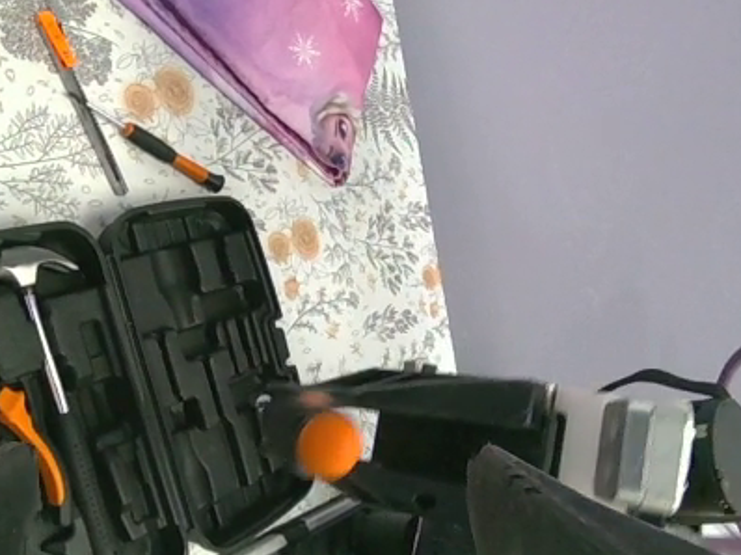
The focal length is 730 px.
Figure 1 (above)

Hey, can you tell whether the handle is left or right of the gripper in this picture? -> left
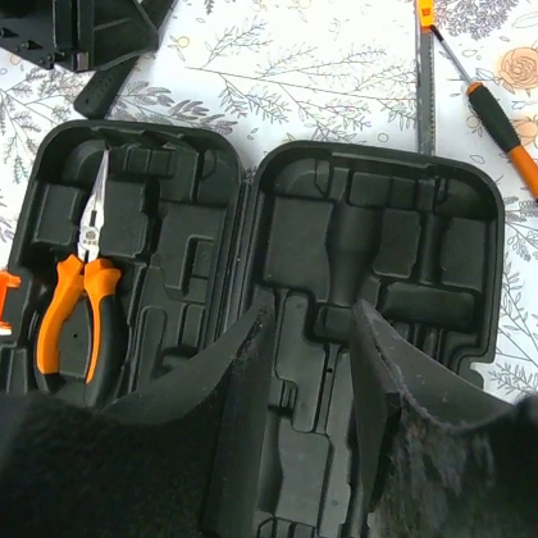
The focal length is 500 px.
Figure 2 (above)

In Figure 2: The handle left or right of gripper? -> left
